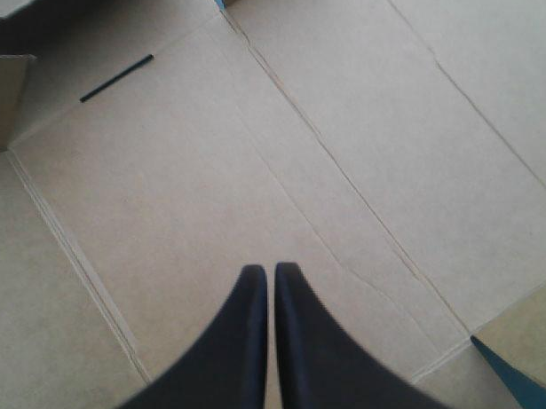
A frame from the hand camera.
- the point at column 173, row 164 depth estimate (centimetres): 30
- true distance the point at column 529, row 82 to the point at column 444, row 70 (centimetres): 6
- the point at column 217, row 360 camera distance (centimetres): 7
